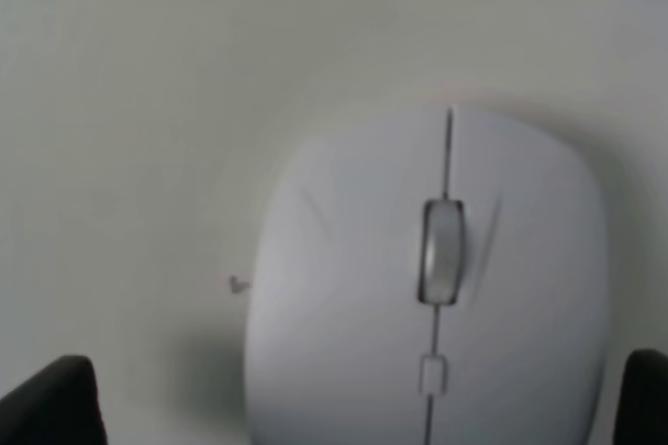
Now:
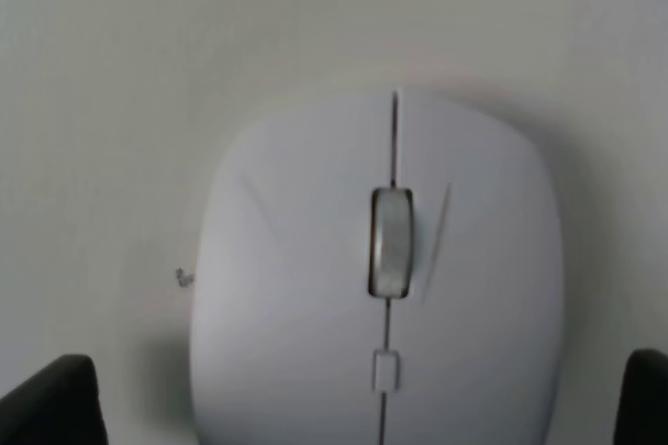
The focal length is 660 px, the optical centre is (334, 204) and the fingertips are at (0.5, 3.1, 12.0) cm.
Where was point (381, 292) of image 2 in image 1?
[431, 300]
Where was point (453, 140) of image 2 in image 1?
[504, 153]
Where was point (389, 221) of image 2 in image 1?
[441, 232]
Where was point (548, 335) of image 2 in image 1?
[593, 340]
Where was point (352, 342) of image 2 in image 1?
[403, 346]
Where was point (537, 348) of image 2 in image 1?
[583, 353]
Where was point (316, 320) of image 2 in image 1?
[368, 324]
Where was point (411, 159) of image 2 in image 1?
[464, 173]
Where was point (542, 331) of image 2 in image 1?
[587, 336]
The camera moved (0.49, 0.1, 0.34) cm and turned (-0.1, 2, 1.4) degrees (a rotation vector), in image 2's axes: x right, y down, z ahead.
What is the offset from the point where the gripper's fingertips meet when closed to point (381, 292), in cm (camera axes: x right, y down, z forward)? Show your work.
In image 1: (431, 300)
Lens distortion: small
Without the rotation = (431, 300) rotated by (0.1, -2, -1.4) degrees = (410, 296)
Disparity in x = 410 - 381 = 29 px
Pixels from centre = 410 - 334 = 76 px
Depth = (focal length × move right - pixels from centre × move ahead) / disparity = (660 × 0.49 - 76 × 0.34) / 29 = (323.4 - 25.84) / 29 = 297.56 / 29 = 10.3 cm
Right of the camera = (x - centre x) × depth / focal length = (381 - 334) × 10.3 / 660 = 0.7 cm
Down from the camera = (y - centre y) × depth / focal length = (292 - 204) × 10.3 / 660 = 1.4 cm
Offset = (right, down, depth) - fingertips = (0.7, 1.4, 10.3) - (0.5, 3.1, 12.0) = (0.2, -1.7, -1.7) cm
Would the fingertips close on that exact spot? no
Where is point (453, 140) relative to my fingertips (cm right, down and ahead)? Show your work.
In image 1: (504, 153)
Lens distortion: small
Without the rotation = (504, 153) rotated by (0.1, -2, -1.4) degrees = (478, 148)
Disparity in x = 478 - 453 = 25 px
Pixels from centre = 478 - 334 = 144 px
Depth = (focal length × move right - pixels from centre × move ahead) / disparity = (660 × 0.49 - 144 × 0.34) / 25 = (323.4 - 48.96) / 25 = 274.44 / 25 = 11.0 cm
Right of the camera = (x - centre x) × depth / focal length = (453 - 334) × 11.0 / 660 = 2.0 cm
Down from the camera = (y - centre y) × depth / focal length = (140 - 204) × 11.0 / 660 = -1.1 cm
Offset = (right, down, depth) - fingertips = (2.0, -1.1, 11.0) - (0.5, 3.1, 12.0) = (1.5, -4.2, -1.0) cm
Would the fingertips close on that exact spot? no
